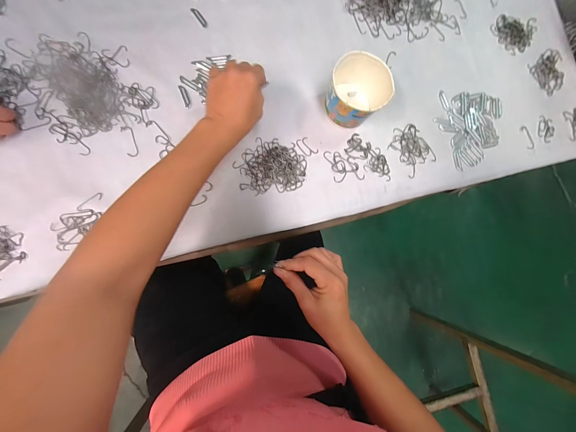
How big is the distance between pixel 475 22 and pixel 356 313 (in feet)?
3.502

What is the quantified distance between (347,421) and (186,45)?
1.789ft

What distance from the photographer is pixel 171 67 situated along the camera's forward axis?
1.301ft

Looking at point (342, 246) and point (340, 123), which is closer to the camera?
point (340, 123)

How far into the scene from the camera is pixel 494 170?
453mm

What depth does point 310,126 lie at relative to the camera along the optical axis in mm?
419

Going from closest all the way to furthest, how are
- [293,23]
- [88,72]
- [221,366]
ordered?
[221,366]
[88,72]
[293,23]

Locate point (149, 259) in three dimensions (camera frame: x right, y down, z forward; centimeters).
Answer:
(-13.8, 4.3, 24.4)

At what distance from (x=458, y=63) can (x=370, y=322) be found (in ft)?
3.403

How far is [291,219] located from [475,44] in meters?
0.501

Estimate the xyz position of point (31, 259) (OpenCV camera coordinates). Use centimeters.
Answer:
(-35.6, 6.0, 34.1)

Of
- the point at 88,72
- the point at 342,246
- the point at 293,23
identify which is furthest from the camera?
the point at 342,246

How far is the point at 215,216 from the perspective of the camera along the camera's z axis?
38.2 centimetres

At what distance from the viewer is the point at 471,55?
47.2cm

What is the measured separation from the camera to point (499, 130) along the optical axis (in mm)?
462

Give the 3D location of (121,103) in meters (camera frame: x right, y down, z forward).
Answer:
(-0.257, -0.174, 0.378)

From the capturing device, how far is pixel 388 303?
45.68 inches

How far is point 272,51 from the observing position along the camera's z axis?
42.9 centimetres

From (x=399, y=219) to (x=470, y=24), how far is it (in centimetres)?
82.4

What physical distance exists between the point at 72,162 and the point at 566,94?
0.897 meters

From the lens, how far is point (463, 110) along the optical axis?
0.457 metres

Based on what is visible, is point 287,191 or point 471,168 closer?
point 287,191
